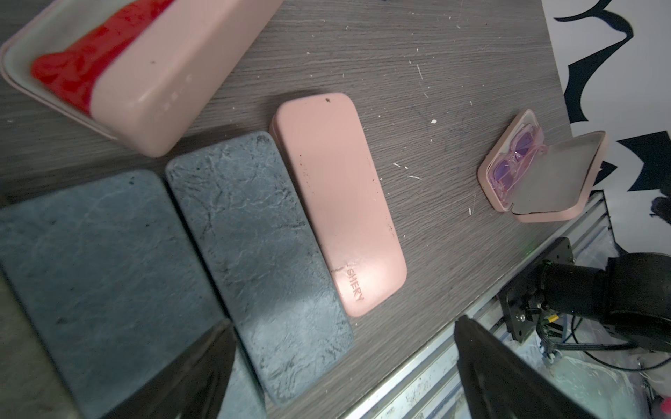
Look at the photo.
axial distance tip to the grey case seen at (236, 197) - 7 cm.
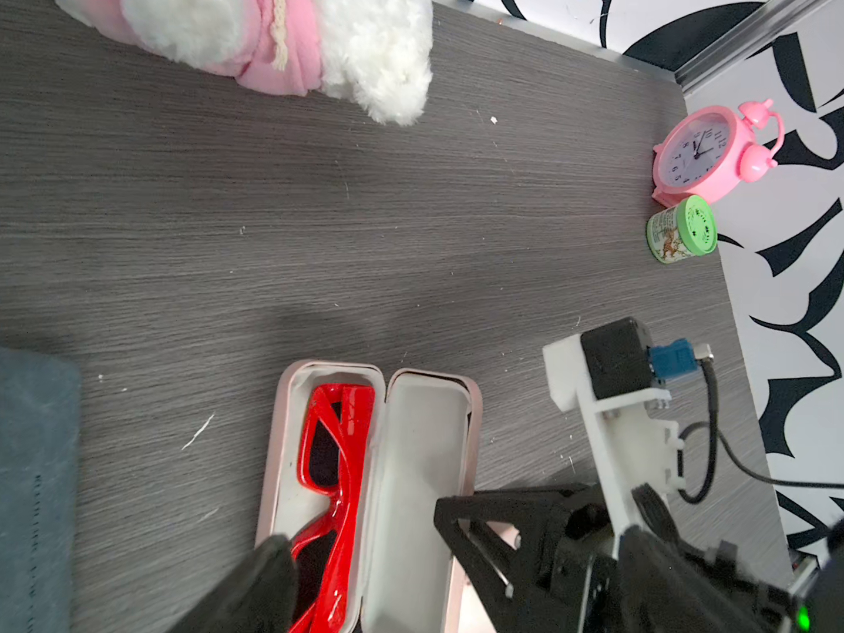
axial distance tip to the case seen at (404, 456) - 13 cm.
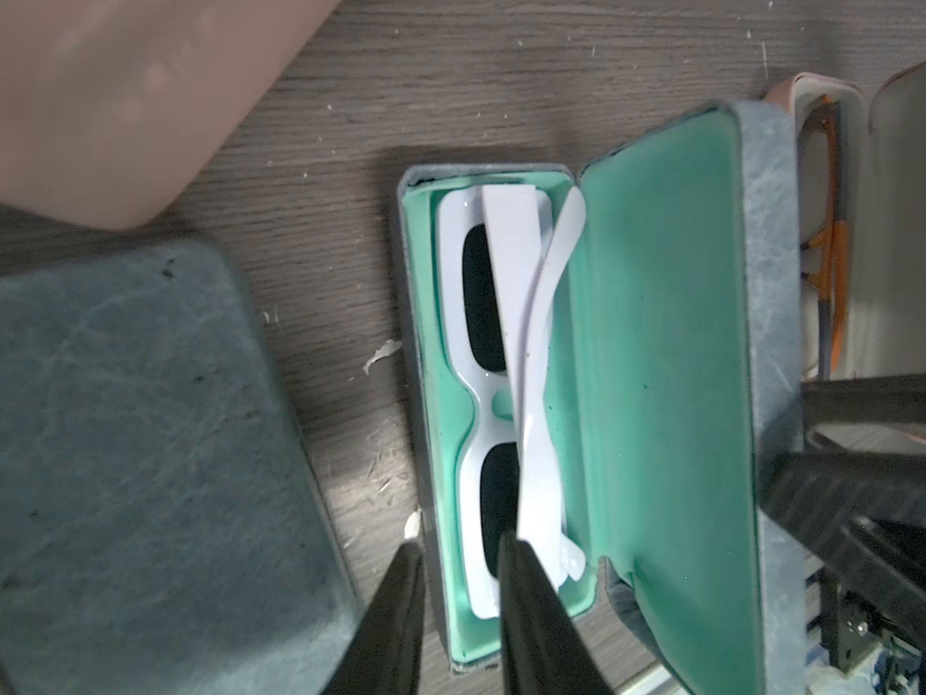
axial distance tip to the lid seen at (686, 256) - 3 cm.
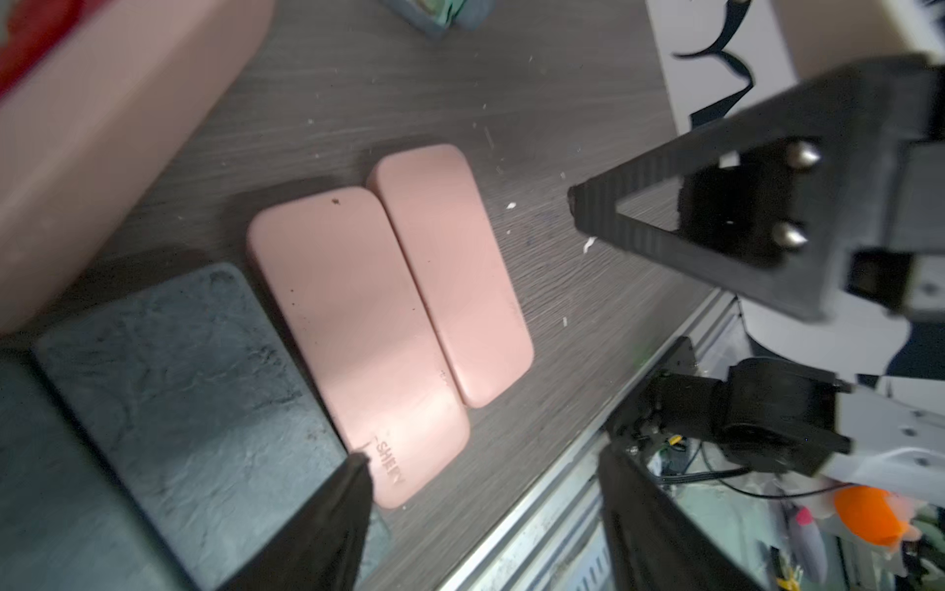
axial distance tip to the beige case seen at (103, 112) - 4 cm.
